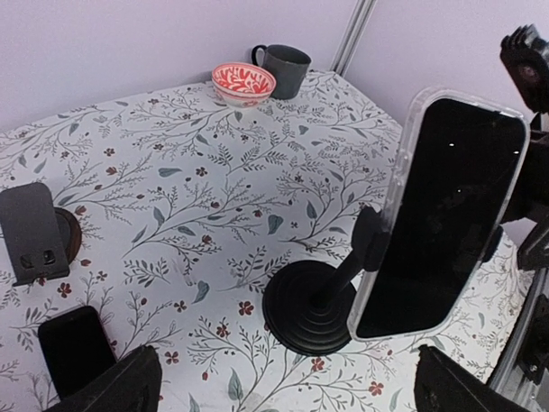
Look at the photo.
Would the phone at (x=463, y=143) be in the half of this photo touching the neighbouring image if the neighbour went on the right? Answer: yes
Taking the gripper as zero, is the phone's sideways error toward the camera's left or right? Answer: right
